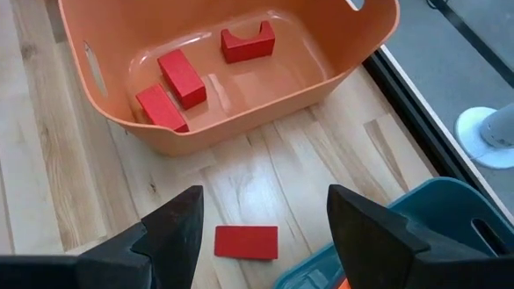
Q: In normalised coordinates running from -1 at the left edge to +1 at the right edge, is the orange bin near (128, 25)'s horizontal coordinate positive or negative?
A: Negative
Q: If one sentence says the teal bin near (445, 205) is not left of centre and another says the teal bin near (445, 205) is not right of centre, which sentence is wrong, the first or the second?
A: The second
